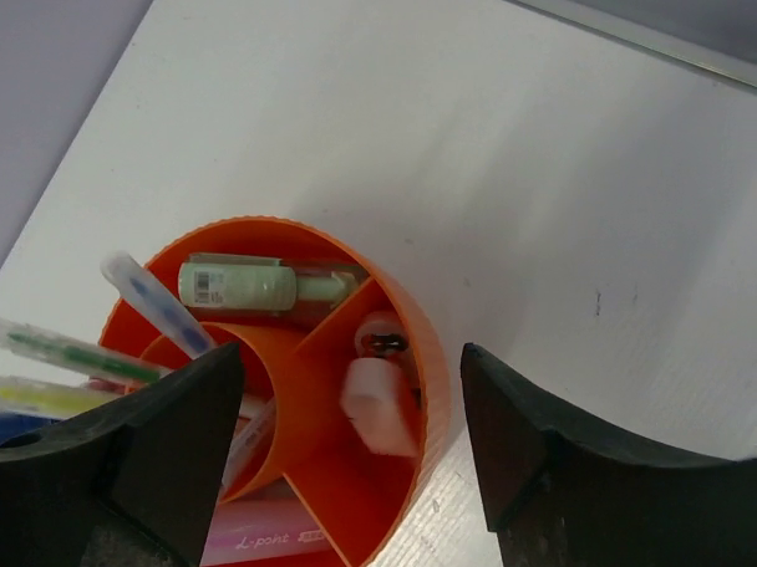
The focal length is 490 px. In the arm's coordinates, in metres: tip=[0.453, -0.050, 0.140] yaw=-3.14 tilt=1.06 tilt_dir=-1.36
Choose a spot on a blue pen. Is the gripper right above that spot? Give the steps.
Blue pen: at (136, 282)
Where the gripper would land: (390, 360)
Error right in the image ≈ -0.077 m
Error up in the image ≈ 0.025 m
Image right, in the arm's axes = (cos(yaw), sin(yaw)) = (cos(-3.14), sin(-3.14)) = (-1.000, -0.002)
Image up, in the arm's axes = (-sin(yaw), cos(yaw)) = (0.002, -1.000)
Move = error right * image right + error up * image up = -0.077 * (-1.000, -0.002) + 0.025 * (0.002, -1.000) = (0.077, -0.025) m
Goal = tip + move = (0.453, -0.050) + (0.077, -0.025) = (0.530, -0.075) m
Distance to move = sqrt(0.077^2 + (-0.025)^2) = 0.081 m
Lined up (within 0.02 m)? 0.081 >= 0.02, so no
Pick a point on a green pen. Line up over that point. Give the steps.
Green pen: at (25, 341)
Where the gripper would land: (390, 360)
Error right in the image ≈ -0.091 m
Error up in the image ≈ 0.004 m
Image right, in the arm's axes = (cos(yaw), sin(yaw)) = (cos(-3.14), sin(-3.14)) = (-1.000, -0.002)
Image up, in the arm's axes = (-sin(yaw), cos(yaw)) = (0.002, -1.000)
Move = error right * image right + error up * image up = -0.091 * (-1.000, -0.002) + 0.004 * (0.002, -1.000) = (0.091, -0.004) m
Goal = tip + move = (0.453, -0.050) + (0.091, -0.004) = (0.544, -0.054) m
Distance to move = sqrt(0.091^2 + (-0.004)^2) = 0.091 m
Lined up before moving (within 0.02 m)? 0.091 >= 0.02, so no
